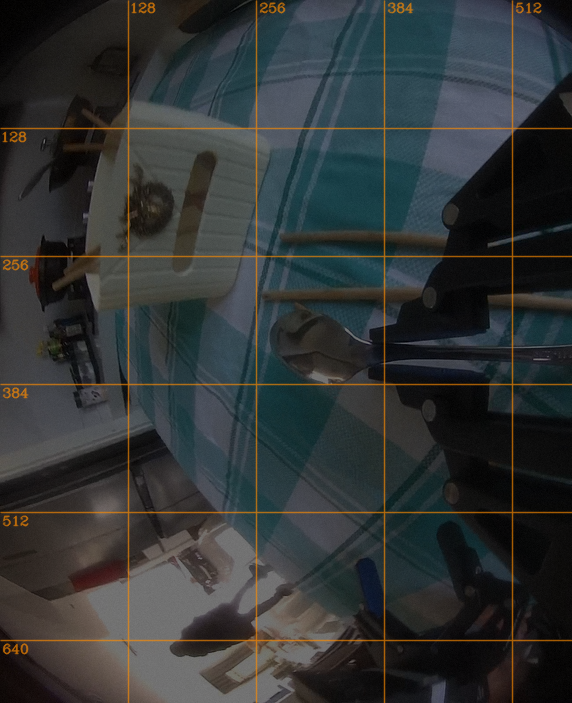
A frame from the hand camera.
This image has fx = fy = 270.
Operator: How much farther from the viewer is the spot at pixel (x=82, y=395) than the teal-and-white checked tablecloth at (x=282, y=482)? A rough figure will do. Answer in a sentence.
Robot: The camera's distance to the spot at pixel (x=82, y=395) is greater than its distance to the teal-and-white checked tablecloth at (x=282, y=482) by 35cm.
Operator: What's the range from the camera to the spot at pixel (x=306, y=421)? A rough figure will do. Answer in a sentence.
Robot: The z-distance from the camera to the spot at pixel (x=306, y=421) is 22cm.
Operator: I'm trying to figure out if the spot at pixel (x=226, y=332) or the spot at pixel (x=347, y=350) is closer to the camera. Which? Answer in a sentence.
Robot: Of the spot at pixel (x=347, y=350) and the spot at pixel (x=226, y=332), the one nearer the lens is the spot at pixel (x=347, y=350).
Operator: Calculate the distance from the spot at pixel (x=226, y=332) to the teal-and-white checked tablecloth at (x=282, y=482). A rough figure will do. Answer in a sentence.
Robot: From the spot at pixel (x=226, y=332) to the teal-and-white checked tablecloth at (x=282, y=482) it is 16cm.
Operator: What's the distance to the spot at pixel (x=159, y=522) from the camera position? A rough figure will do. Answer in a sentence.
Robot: Relative to the camera, the spot at pixel (x=159, y=522) sits at a depth of 102cm.
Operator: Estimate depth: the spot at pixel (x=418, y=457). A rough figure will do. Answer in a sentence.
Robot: The spot at pixel (x=418, y=457) lies at roughly 16cm from the camera.
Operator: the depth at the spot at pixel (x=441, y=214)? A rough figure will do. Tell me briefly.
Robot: The spot at pixel (x=441, y=214) is at a depth of 12cm.
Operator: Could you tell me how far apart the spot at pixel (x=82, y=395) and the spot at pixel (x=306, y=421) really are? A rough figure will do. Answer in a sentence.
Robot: Measured in 3D, the distance from the spot at pixel (x=82, y=395) to the spot at pixel (x=306, y=421) is 79cm.
